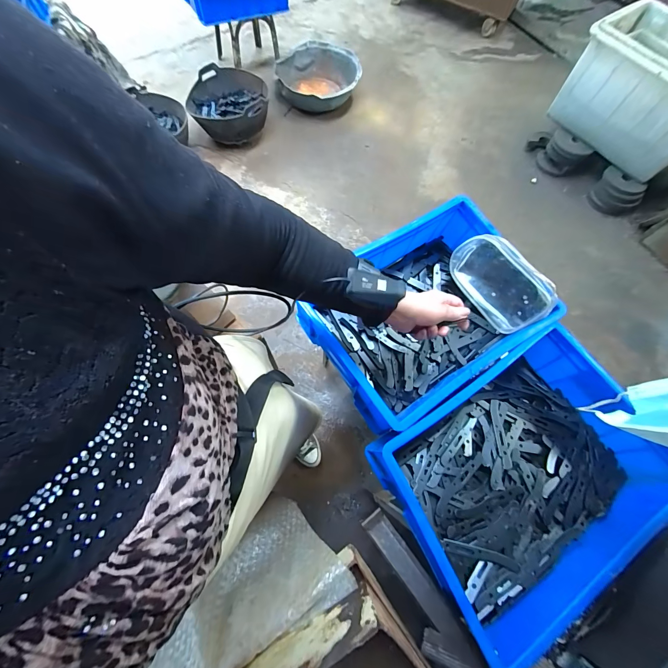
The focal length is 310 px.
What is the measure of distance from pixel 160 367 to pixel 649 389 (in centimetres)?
47.9

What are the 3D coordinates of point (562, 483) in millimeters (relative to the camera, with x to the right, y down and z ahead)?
(381, 249, 509)

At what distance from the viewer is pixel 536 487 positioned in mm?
498

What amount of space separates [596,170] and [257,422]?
7.073ft

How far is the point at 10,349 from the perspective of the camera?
108 millimetres

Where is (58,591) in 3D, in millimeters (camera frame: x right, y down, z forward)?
(-120, 113, 134)

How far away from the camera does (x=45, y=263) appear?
0.364 feet

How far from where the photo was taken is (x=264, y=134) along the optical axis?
1656mm

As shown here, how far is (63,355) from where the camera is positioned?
122 millimetres

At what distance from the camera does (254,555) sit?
50.2 cm

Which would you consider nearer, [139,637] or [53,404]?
[53,404]

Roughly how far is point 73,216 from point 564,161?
2.229 m

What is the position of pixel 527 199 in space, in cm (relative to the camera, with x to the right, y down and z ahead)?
(110.9, -77.1, 174.8)

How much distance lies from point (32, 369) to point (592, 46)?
7.666 feet

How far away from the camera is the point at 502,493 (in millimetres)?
496

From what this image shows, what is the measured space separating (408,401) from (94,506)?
499 mm

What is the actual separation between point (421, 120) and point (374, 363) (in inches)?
75.24

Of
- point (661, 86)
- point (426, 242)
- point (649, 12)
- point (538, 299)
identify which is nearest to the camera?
point (538, 299)

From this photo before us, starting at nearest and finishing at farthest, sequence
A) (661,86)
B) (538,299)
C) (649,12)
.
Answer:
1. (538,299)
2. (661,86)
3. (649,12)

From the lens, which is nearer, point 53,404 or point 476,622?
point 53,404

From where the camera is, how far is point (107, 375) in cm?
13.4

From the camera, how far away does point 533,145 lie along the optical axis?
1732 millimetres
